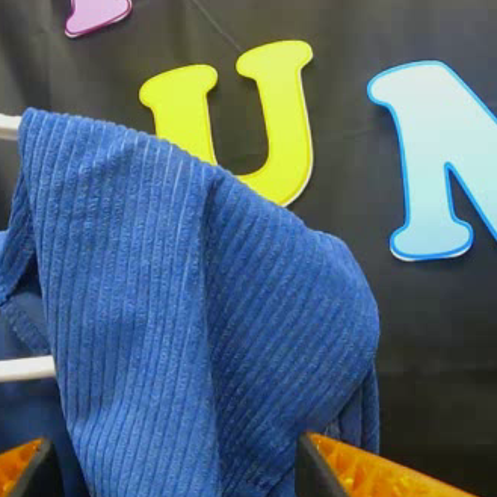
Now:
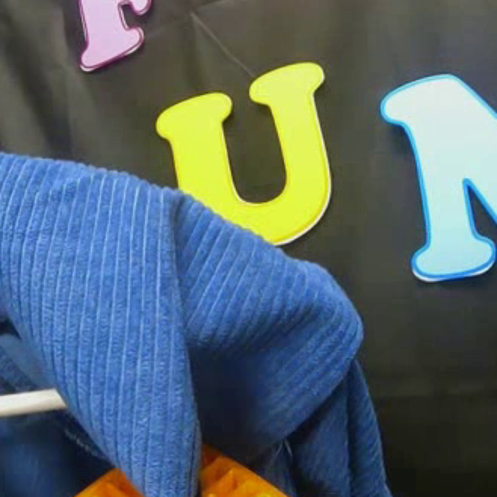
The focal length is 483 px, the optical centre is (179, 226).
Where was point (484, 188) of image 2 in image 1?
[464, 172]
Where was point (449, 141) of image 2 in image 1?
[433, 125]
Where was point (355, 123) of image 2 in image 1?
[341, 101]
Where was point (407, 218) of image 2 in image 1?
[387, 197]
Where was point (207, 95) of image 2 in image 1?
[193, 67]
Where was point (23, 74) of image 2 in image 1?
[5, 39]
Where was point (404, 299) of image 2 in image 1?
[382, 277]
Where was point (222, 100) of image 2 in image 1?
[208, 72]
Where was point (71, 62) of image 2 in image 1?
[56, 28]
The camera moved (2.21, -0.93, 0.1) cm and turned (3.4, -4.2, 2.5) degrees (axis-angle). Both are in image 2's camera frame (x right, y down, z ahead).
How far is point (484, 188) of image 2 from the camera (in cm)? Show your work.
Same point in image 1: (464, 172)
Lens distortion: too large to triangulate
Estimated depth ≈ 54.3 cm
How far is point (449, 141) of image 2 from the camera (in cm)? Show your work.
Same point in image 1: (433, 125)
Lens distortion: too large to triangulate
Estimated depth ≈ 57.0 cm
